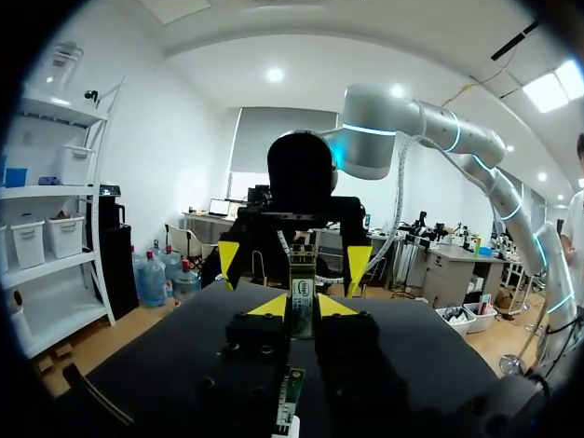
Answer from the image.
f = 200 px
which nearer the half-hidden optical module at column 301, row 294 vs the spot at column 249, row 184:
half-hidden optical module at column 301, row 294
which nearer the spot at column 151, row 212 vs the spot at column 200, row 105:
spot at column 151, row 212
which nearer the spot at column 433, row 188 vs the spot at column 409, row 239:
spot at column 409, row 239
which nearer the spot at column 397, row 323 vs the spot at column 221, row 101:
spot at column 397, row 323
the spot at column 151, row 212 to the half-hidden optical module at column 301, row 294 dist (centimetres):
234
